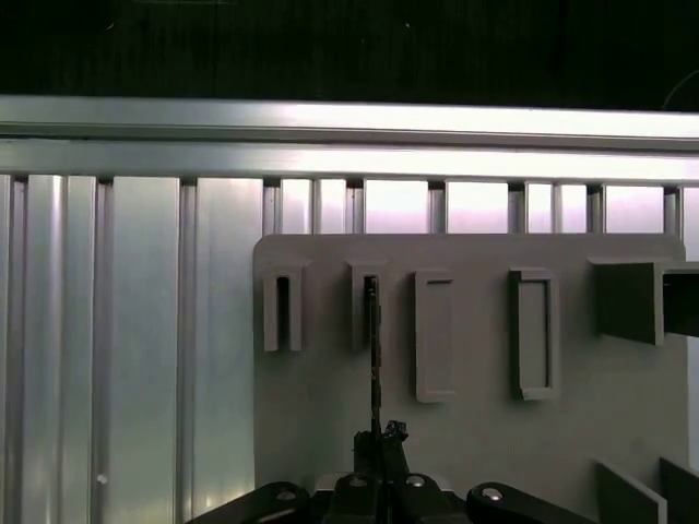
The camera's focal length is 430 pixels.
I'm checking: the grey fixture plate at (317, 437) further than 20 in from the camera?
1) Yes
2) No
2

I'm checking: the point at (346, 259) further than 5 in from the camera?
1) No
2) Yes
2

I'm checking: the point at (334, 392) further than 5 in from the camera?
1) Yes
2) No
1

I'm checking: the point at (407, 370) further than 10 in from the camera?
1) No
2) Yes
1

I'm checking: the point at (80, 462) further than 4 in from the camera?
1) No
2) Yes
2

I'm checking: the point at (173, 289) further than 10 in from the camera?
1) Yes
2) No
2

